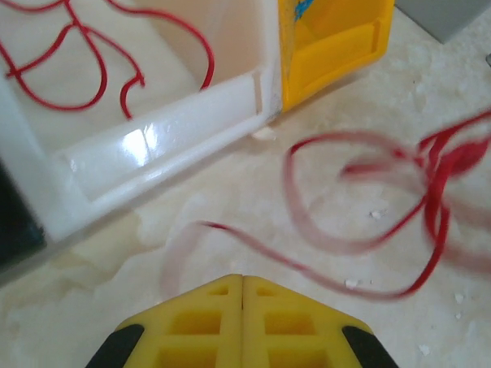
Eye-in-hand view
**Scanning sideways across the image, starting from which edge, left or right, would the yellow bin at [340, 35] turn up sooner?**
Right

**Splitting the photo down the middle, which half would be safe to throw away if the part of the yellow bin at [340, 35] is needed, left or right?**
Left

